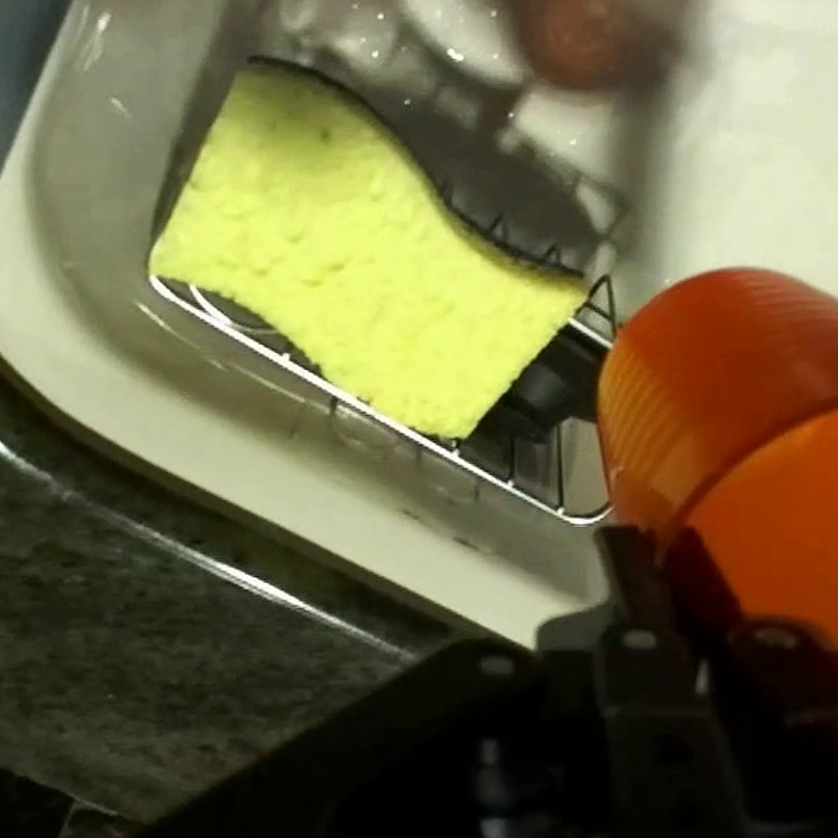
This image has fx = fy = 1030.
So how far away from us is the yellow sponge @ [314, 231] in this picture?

29.3 centimetres

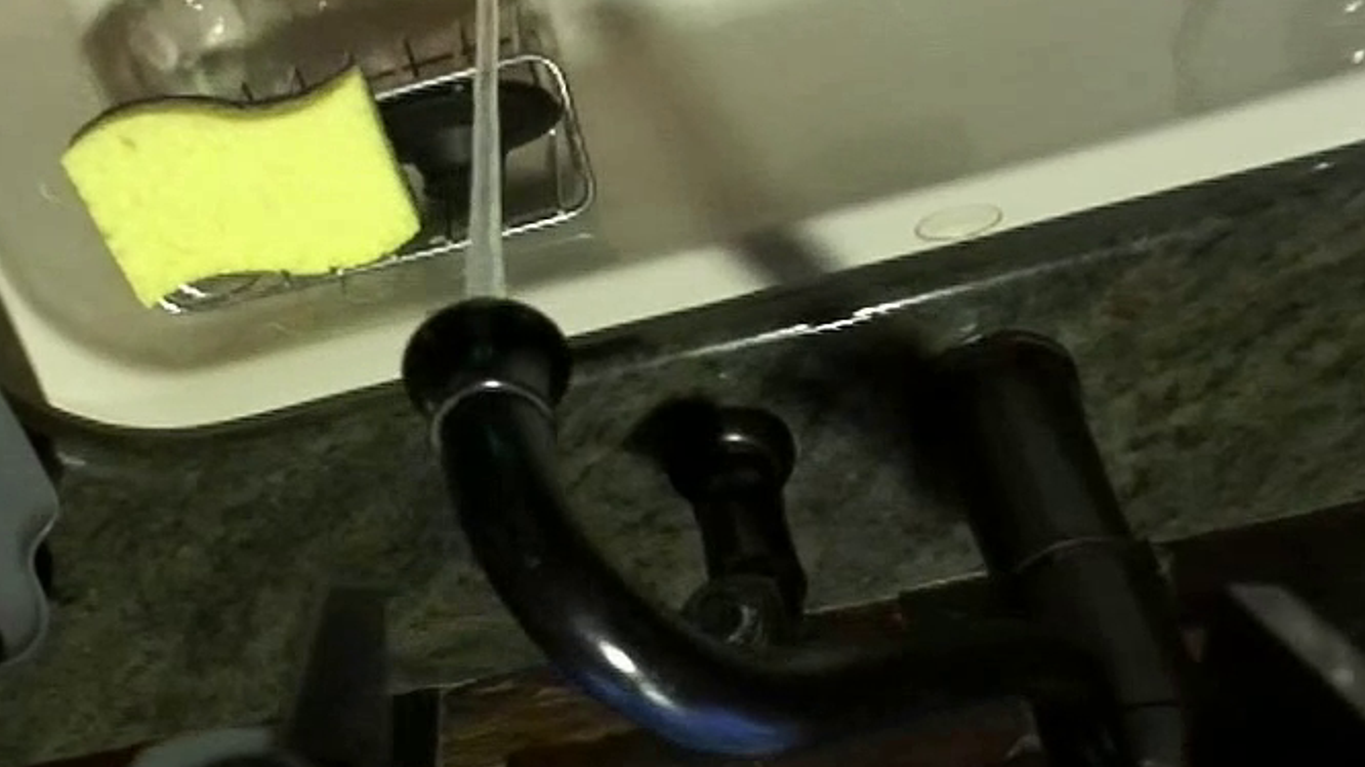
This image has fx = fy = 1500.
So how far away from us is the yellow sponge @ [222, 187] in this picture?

55.6 centimetres

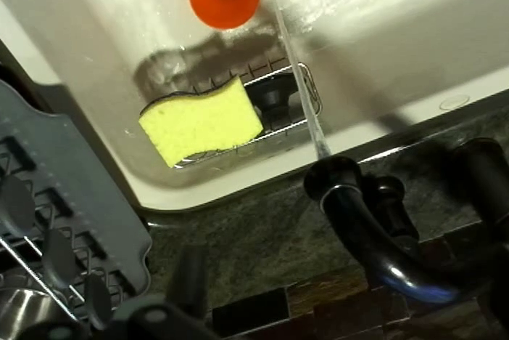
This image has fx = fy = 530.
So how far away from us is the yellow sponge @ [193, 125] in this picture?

56.4 centimetres

